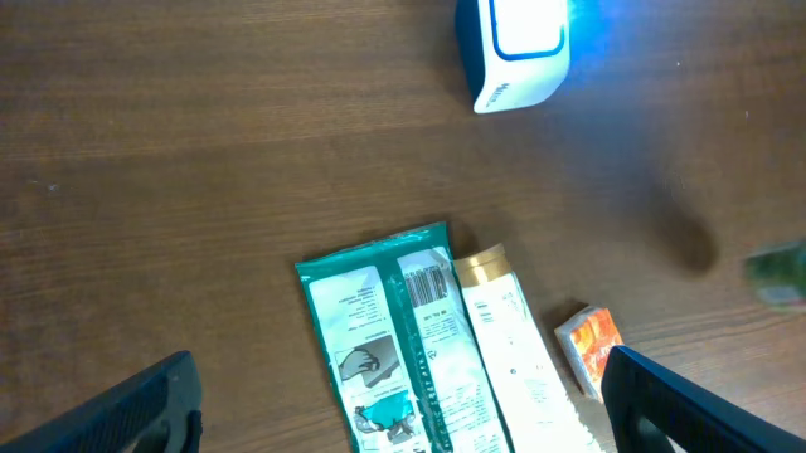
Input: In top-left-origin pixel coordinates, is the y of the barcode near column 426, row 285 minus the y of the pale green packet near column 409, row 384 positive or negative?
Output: negative
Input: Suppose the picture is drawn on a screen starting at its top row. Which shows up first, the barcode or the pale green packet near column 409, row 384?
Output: the barcode
